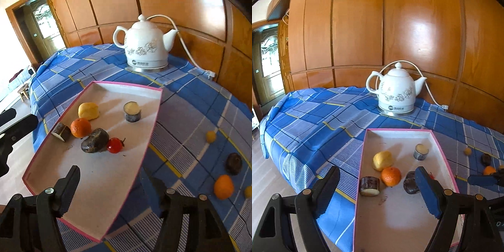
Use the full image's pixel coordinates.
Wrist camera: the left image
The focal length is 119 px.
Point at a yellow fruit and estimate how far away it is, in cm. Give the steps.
Position in the image: (89, 111)
Opposite edges: (77, 111), (99, 111)
Apparent span = 99 - 77 = 22 px
Real span ≈ 4.6 cm
Depth = focal length * real span / apparent span = 119 * 4.6 / 22 = 24.9 cm
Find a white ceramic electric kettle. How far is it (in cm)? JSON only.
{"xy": [146, 44], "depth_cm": 25.4}
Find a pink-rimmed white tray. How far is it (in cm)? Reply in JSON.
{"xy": [132, 85], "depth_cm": 25.6}
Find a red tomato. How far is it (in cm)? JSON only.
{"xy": [115, 145], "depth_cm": 18.5}
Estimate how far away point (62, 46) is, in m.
3.12
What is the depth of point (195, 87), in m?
0.25
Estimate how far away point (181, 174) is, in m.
0.16
